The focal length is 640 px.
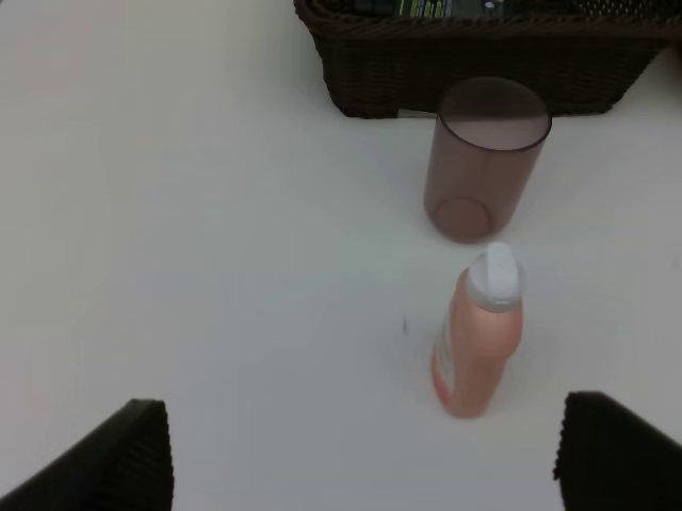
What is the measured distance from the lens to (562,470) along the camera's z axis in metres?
0.123

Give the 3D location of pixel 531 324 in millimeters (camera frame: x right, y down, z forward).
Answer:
(123, 43, 432)

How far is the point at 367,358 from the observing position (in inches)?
16.25

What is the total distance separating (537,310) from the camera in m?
0.439

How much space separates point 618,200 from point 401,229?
0.170m

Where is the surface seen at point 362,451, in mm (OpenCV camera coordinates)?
(9, 112, 379)

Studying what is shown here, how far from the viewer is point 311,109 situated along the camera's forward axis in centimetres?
53.9

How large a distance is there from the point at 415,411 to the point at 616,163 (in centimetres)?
27.2

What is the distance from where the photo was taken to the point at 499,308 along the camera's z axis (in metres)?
0.299

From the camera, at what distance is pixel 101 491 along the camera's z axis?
0.306 feet

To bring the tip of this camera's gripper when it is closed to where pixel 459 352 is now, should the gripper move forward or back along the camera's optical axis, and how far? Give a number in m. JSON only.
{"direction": "forward", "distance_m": 0.204}

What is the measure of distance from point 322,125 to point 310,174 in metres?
0.054

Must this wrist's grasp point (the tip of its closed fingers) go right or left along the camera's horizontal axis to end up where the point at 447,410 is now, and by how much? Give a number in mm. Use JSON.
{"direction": "right", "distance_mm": 57}

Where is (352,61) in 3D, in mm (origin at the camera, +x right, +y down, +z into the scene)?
(4, -144, 470)

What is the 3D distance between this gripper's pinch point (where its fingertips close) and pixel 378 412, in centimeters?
27.7

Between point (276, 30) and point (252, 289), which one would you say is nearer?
point (252, 289)

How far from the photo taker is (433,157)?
42.4 centimetres

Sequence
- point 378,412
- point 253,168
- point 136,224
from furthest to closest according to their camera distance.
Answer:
point 253,168 → point 136,224 → point 378,412

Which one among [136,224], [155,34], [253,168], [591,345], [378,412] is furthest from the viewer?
[155,34]

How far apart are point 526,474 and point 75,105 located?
43.6 cm

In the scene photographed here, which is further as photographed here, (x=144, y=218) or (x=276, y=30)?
(x=276, y=30)

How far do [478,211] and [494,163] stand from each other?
5.1cm

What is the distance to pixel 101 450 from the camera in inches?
3.86

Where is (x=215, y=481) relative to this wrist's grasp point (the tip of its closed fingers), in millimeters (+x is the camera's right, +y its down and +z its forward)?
(-77, 95, 242)

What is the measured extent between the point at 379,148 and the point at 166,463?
42.0cm

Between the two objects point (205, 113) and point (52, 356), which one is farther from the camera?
point (205, 113)

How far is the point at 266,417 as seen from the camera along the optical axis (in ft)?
1.274
